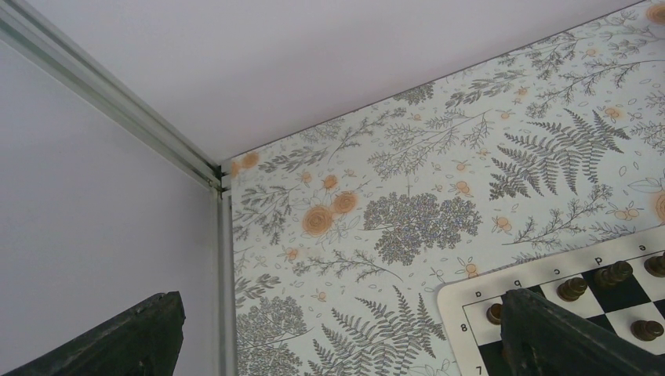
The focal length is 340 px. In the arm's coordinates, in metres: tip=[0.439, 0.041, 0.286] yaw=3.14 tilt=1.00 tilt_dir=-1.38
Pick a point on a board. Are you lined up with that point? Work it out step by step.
Board: pixel (612, 307)
Where the gripper would land if lowered vertically: (428, 364)
Error right in the image ~ 0.164 m
Error up in the image ~ 0.039 m
Image right, in the arm's axes = (cos(yaw), sin(yaw)) = (cos(3.14), sin(3.14)) = (-1.000, 0.002)
Image up, in the arm's axes = (-sin(yaw), cos(yaw)) = (-0.002, -1.000)
Move = error right * image right + error up * image up = 0.164 * (-1.000, 0.002) + 0.039 * (-0.002, -1.000) = (-0.164, -0.039) m
New position = tip + move = (0.439, 0.041) + (-0.164, -0.039) = (0.275, 0.002) m
Distance to move = sqrt((-0.164)**2 + (-0.039)**2) = 0.169 m
Lined up (within 0.02 m)? 0.169 >= 0.02, so no
